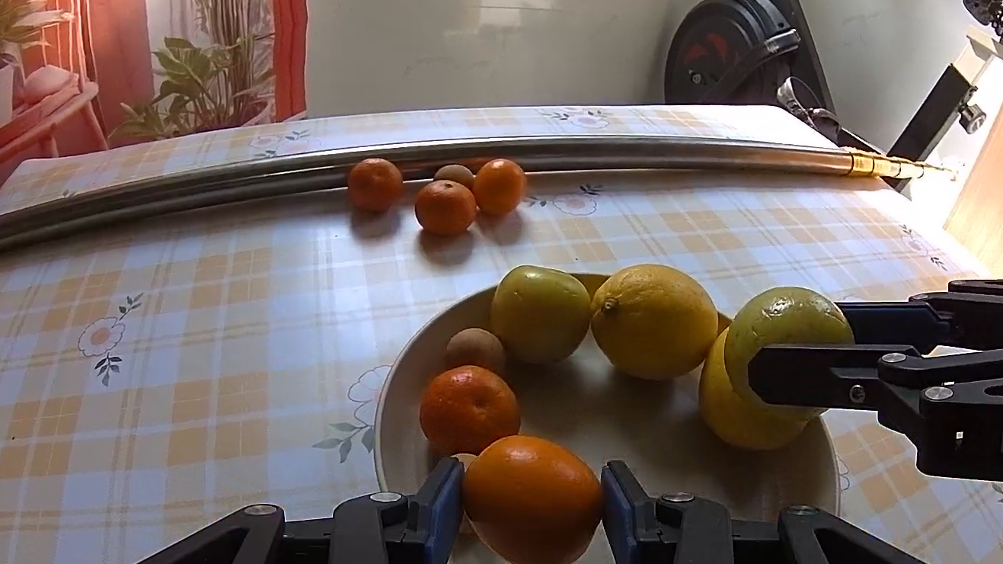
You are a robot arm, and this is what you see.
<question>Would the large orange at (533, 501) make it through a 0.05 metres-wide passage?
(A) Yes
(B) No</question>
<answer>(A)</answer>
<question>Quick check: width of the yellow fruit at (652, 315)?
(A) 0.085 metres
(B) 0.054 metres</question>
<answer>(B)</answer>
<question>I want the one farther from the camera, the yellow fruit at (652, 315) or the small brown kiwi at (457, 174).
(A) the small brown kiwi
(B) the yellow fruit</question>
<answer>(A)</answer>
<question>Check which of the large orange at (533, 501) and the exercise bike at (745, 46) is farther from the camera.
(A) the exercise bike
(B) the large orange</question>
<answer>(A)</answer>
